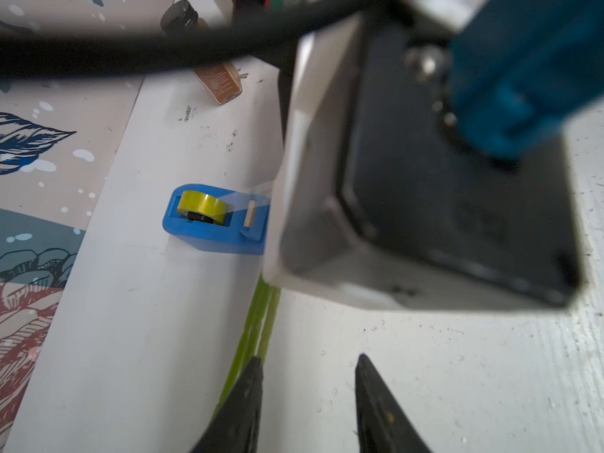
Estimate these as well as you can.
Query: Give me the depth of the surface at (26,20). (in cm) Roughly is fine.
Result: That's 37 cm.
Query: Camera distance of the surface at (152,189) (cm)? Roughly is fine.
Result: It's about 37 cm away.
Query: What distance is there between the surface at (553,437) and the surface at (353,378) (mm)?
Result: About 122 mm apart.
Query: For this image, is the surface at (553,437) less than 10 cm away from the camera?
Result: nope
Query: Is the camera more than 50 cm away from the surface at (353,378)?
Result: nope
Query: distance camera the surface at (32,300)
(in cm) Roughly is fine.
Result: It's roughly 37 cm from the lens.
